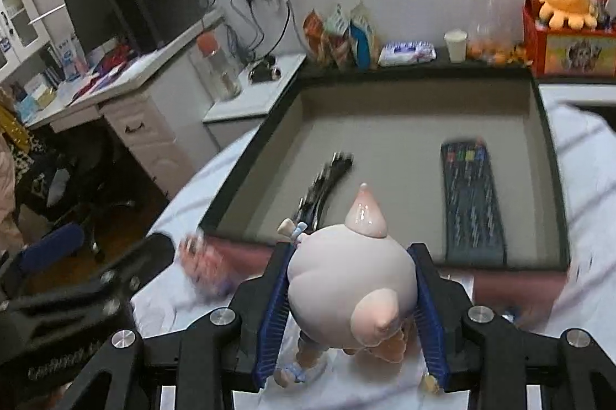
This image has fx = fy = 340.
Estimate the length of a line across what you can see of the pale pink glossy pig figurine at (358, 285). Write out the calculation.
Real size ≈ 3.6 cm
Edge pixels: (289, 284), (417, 287)
Size in the image = sqrt((417 - 289)^2 + (287 - 284)^2) = 128 px
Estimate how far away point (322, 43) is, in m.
1.15
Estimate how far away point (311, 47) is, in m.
1.18
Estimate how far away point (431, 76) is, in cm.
36.3
